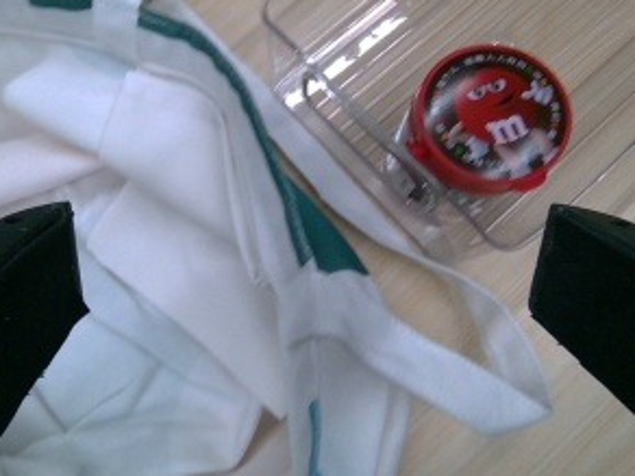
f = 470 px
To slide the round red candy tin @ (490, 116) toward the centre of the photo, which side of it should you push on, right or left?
right
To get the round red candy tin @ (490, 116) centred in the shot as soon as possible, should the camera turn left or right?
right
